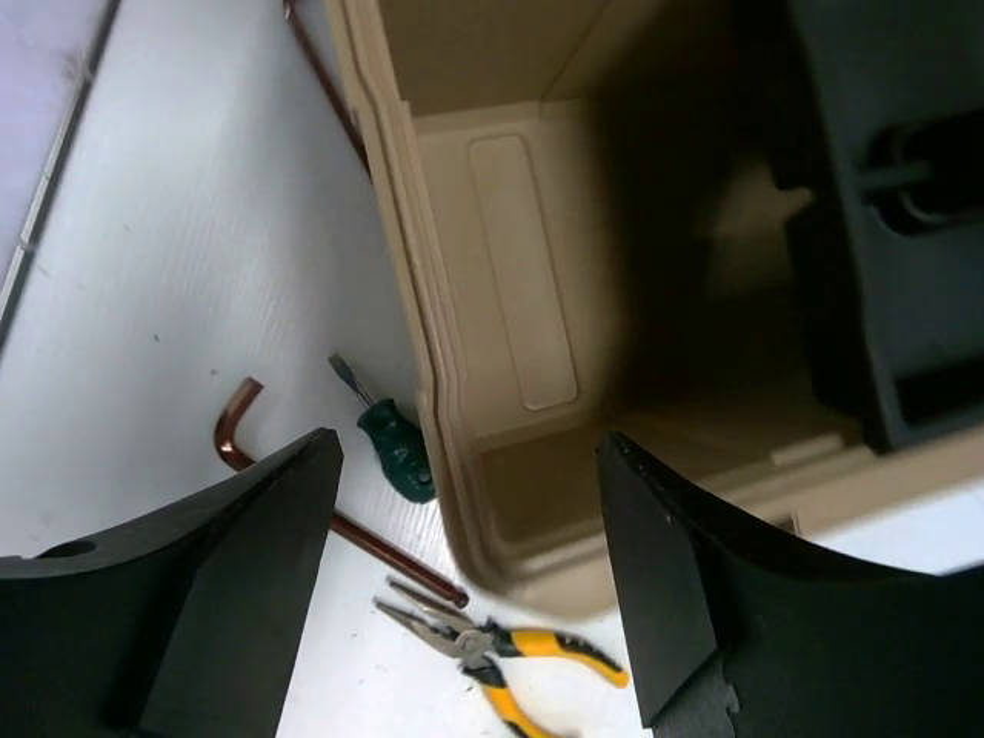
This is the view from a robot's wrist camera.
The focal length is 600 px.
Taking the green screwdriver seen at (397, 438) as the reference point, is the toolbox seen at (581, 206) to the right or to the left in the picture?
right
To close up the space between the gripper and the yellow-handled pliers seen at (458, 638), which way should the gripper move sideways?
left
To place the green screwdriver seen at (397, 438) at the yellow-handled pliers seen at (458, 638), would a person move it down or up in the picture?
down
